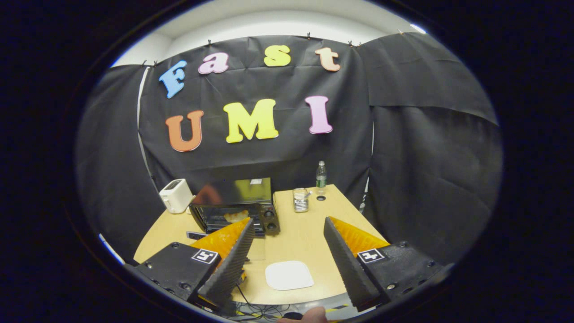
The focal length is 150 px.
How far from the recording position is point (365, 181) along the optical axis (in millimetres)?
1127

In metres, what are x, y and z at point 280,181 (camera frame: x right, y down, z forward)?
(-0.046, 0.134, 1.025)

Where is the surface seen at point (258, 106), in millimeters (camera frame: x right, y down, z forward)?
(-197, -452, 880)

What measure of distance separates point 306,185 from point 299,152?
0.288 m

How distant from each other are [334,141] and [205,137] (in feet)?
3.020

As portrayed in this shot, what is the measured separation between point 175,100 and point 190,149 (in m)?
0.444

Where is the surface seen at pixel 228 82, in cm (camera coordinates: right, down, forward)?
(-40.4, -64.9, 77.0)

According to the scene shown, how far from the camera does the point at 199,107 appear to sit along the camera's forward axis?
77.3 cm

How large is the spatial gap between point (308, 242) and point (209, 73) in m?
1.283

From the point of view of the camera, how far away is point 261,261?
0.393m

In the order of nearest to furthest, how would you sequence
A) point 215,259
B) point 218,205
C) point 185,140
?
point 215,259 < point 218,205 < point 185,140

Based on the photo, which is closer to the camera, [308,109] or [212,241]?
[212,241]

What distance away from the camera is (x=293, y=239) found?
501 millimetres

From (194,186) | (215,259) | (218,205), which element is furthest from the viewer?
(194,186)

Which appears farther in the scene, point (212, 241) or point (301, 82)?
point (301, 82)

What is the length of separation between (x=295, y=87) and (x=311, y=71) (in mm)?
205

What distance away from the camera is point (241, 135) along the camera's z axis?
0.914 meters

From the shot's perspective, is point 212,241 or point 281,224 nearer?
point 212,241

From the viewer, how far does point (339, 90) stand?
0.865 m

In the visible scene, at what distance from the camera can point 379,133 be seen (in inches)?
34.97

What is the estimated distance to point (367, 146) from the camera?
1.004m

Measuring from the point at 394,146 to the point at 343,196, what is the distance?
53.7 centimetres

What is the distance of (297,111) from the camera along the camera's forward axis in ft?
3.012
